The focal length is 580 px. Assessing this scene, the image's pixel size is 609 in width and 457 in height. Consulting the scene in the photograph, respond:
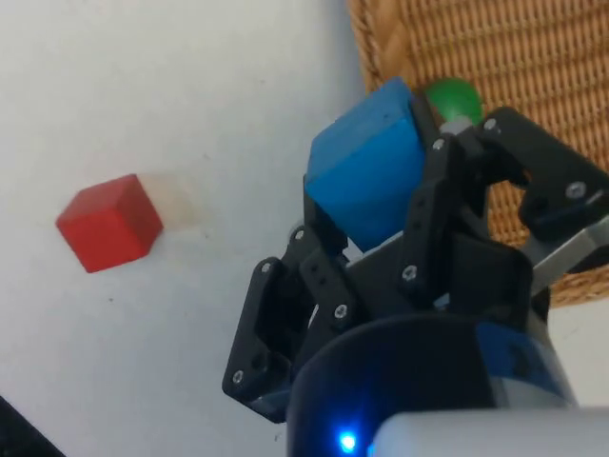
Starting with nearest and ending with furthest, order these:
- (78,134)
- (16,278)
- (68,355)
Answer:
(78,134) < (16,278) < (68,355)

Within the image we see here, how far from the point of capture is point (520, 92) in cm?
38.4

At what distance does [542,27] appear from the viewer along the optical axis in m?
0.36

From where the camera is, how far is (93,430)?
0.61 m

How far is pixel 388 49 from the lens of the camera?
343 millimetres

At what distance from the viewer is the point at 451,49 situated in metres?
0.37

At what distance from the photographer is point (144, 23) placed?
386 mm

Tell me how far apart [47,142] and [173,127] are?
97 mm

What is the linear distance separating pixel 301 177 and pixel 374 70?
0.420ft

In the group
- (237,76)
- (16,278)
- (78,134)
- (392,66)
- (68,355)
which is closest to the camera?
(392,66)

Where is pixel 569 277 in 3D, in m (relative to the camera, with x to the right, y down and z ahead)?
(0.189, 0.028, 0.418)

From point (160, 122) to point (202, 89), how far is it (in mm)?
41

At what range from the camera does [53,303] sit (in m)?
0.52

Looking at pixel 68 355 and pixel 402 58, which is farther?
pixel 68 355

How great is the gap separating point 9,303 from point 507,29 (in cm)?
45.9

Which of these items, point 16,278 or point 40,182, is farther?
point 16,278

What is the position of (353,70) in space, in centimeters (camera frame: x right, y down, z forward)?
(3.2, -11.5, 39.6)

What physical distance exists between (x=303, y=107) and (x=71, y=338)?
1.019 ft

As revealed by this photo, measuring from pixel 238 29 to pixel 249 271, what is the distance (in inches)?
7.76

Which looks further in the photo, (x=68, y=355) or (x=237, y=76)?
(x=68, y=355)

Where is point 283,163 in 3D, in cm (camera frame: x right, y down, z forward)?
(-1.8, -5.7, 43.5)

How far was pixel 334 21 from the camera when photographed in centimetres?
38.0

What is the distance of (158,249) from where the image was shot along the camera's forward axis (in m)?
0.48
